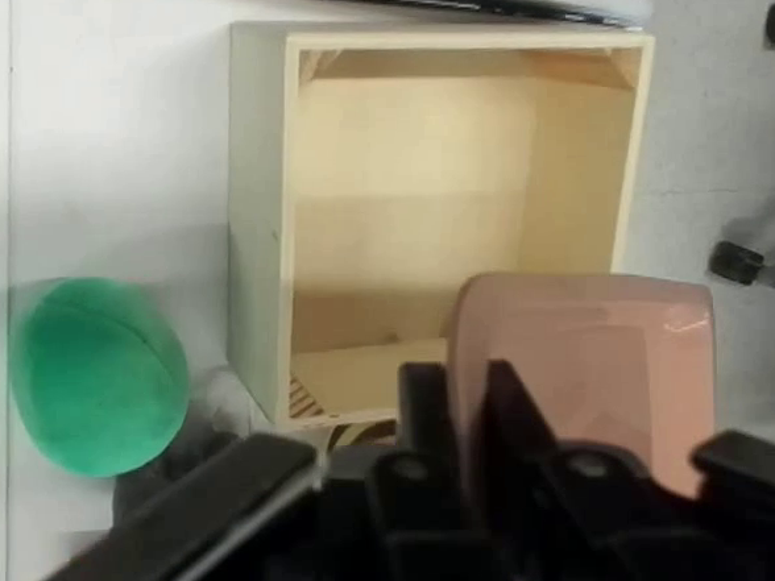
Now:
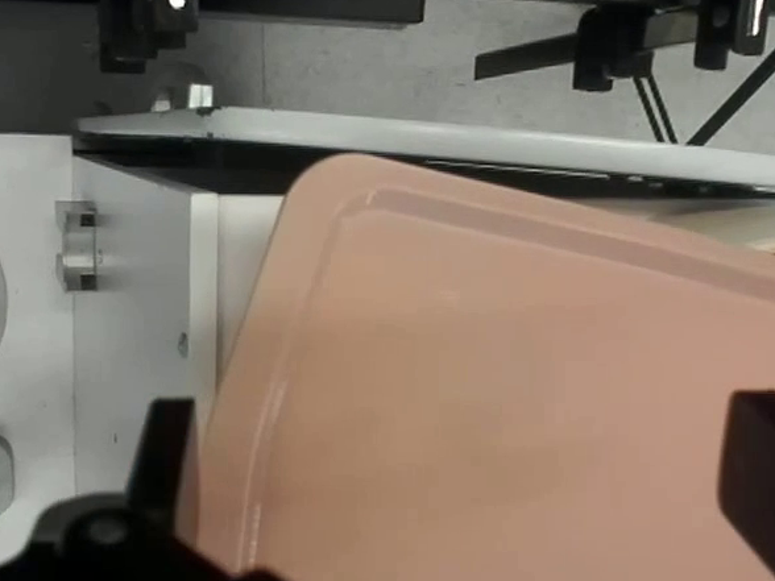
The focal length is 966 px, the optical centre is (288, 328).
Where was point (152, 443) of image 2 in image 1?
on the gripper
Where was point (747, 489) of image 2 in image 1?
on the gripper
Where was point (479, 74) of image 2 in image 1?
out of view
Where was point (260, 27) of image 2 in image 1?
out of view
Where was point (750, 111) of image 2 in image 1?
out of view
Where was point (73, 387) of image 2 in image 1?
out of view
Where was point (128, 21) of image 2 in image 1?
out of view
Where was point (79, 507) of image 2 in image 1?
on the gripper
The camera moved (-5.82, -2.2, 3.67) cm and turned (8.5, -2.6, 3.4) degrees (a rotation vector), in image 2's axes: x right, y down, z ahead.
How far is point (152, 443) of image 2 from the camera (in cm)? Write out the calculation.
Same point in image 1: it moves with the camera, so can't triangulate
Estimated depth ≈ 13.9 cm
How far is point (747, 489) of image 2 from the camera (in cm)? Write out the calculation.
Same point in image 1: it moves with the camera, so can't triangulate
Estimated depth ≈ 15.4 cm
